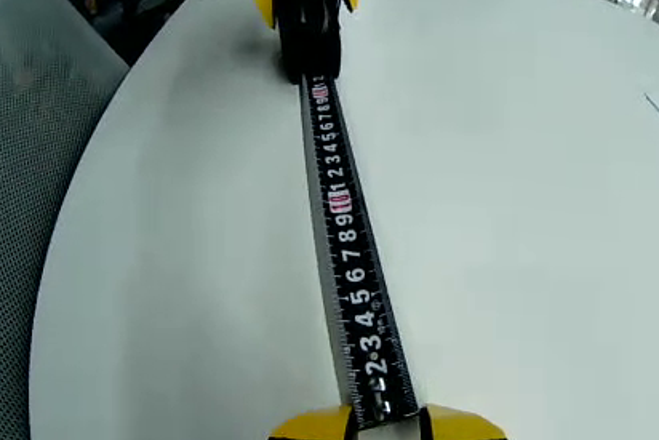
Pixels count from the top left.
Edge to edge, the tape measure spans 0.026m.
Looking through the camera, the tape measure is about 0.137m away.
